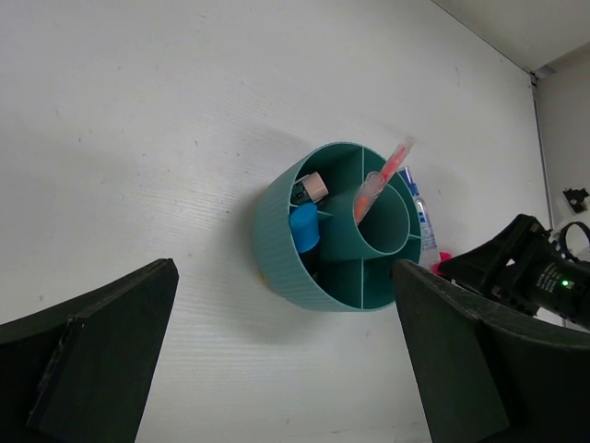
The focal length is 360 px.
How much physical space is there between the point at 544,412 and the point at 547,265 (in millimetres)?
377

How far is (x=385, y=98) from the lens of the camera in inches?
20.19

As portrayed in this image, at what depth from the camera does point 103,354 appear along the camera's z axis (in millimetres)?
95

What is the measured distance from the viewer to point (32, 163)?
27.5cm

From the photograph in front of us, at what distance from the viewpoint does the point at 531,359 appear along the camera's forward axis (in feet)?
0.203

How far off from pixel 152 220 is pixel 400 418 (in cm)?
34.1

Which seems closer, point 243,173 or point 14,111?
point 14,111

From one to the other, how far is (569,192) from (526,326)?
0.421 m

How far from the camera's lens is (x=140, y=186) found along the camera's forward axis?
1.027 feet

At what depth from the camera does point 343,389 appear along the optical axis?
1.226 ft

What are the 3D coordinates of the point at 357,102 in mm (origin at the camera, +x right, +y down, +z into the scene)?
(79, -165, 479)

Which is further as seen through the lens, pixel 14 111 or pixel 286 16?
pixel 286 16

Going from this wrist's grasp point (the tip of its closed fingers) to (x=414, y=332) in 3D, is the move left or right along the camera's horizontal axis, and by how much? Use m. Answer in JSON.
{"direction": "right", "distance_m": 0.046}

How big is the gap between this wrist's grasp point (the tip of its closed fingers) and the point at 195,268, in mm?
195

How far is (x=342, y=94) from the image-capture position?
468 mm

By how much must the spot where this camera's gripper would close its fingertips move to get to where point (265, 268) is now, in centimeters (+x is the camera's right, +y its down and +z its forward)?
(-2.2, 2.1, 17.2)

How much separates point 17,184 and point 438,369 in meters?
0.308

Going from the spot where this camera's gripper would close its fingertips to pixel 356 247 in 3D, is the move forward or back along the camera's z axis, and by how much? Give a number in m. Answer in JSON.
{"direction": "forward", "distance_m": 0.136}

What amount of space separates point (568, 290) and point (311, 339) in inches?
10.12

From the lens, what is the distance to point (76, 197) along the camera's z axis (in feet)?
0.936

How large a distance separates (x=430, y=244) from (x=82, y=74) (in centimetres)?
41.0

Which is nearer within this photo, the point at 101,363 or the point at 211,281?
the point at 101,363

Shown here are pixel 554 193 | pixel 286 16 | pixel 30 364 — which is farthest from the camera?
pixel 554 193

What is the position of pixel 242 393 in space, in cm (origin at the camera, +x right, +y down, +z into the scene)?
(-4.9, 14.9, 32.0)

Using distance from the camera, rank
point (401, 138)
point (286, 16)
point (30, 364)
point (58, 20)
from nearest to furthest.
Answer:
point (30, 364), point (58, 20), point (286, 16), point (401, 138)

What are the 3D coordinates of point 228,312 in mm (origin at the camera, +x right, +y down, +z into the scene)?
(-64, 78, 330)

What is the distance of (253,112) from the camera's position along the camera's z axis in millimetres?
391
